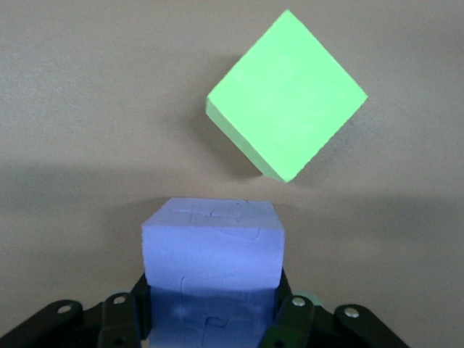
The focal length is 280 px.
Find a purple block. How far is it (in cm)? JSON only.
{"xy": [213, 251], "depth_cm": 12.0}
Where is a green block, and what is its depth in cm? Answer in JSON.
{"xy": [287, 96], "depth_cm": 13.6}
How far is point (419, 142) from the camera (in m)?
0.207
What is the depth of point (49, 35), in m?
0.180
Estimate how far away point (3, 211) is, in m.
0.187
